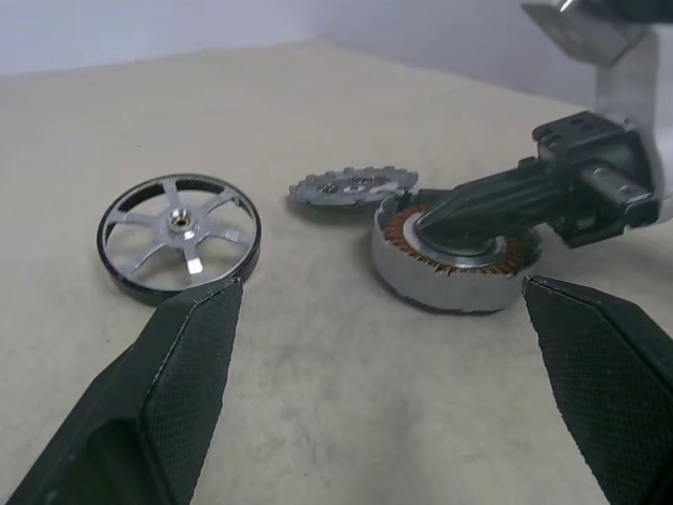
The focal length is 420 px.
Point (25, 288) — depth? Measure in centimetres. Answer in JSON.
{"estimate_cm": 20.2}
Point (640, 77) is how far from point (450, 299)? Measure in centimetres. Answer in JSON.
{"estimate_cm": 12.4}
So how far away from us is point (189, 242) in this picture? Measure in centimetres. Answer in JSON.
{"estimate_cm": 21.3}
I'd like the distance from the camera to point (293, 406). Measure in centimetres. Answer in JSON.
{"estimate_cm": 16.7}
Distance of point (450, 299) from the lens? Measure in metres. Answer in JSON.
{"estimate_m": 0.205}
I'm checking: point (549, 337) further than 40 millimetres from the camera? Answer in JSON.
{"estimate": true}
